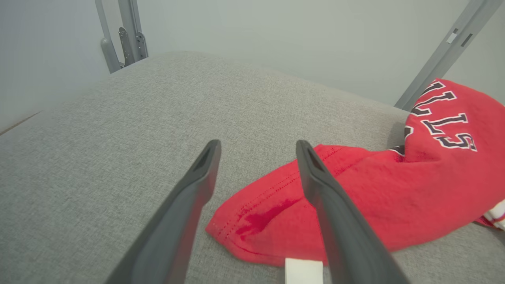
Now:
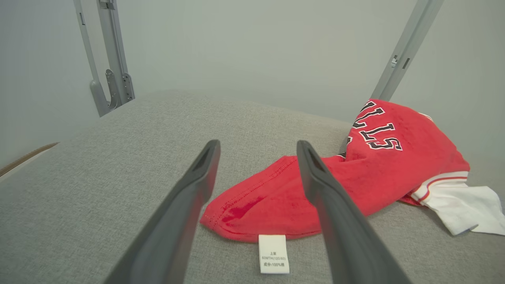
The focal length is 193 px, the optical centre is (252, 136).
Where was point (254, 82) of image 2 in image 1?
[280, 50]
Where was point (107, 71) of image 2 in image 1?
[120, 29]
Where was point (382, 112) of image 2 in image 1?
[453, 97]
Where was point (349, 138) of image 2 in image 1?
[409, 128]
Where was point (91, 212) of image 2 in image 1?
[68, 200]
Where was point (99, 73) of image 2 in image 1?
[111, 31]
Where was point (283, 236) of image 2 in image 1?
[320, 264]
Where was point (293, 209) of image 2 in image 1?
hidden
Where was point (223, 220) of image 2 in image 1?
[237, 232]
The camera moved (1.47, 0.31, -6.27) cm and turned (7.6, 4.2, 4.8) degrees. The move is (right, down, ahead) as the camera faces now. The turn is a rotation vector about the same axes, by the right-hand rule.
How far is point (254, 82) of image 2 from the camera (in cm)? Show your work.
Match in image 1: (280, 50)
Lens distortion: small
Without the rotation = (280, 50) rotated by (-7.6, -4.2, -4.8) degrees = (259, 78)
Shift in x = 259 - 254 = 5 px, too small to triangulate
Estimated depth ≈ 72.9 cm
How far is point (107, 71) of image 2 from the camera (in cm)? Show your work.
Match in image 1: (120, 29)
Lens distortion: small
Without the rotation = (120, 29) rotated by (-7.6, -4.2, -4.8) degrees = (99, 67)
Shift in x = 99 - 107 = -8 px, too small to triangulate
Estimated depth ≈ 76.4 cm
